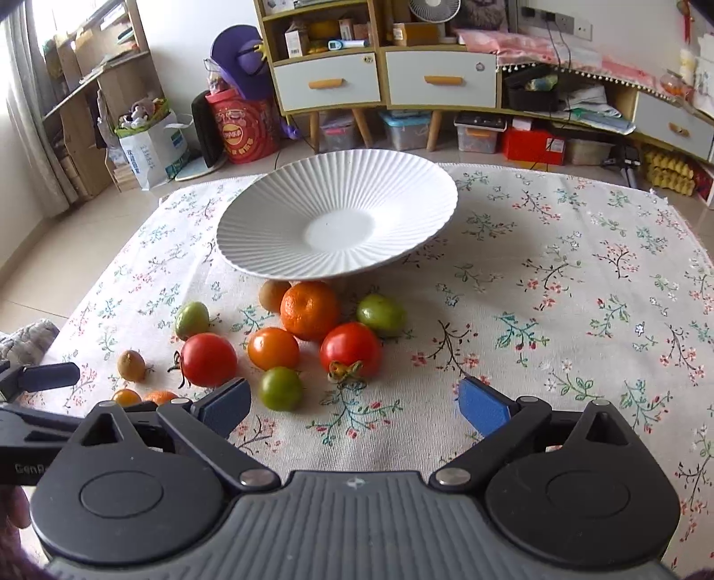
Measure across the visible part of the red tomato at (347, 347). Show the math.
Physical span ≈ 3.5 cm
Opposite edges: (321, 343), (381, 352)
Apparent span = √((381 - 321)² + (352 - 343)²) = 61 px
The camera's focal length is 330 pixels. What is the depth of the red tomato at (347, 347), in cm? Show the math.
Depth = focal length × physical span / apparent span = 330 × 3.5 / 61 = 18.9 cm
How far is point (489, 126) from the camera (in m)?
0.94
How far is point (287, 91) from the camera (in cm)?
97.0
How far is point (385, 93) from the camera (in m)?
0.93
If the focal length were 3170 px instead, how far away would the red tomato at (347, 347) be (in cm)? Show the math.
Depth = focal length × physical span / apparent span = 3170 × 3.5 / 61 = 181.9 cm
